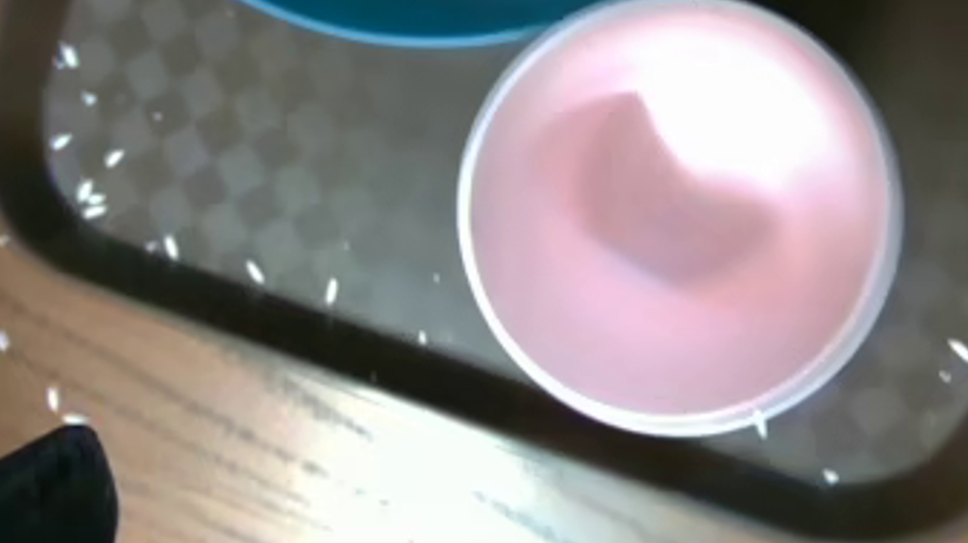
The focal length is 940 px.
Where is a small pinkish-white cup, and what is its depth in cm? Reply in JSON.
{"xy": [682, 182], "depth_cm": 24.4}
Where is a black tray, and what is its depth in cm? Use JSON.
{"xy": [265, 136], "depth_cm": 26.4}
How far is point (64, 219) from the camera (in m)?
0.271
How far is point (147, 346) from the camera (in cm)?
27.4
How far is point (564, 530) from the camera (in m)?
0.256
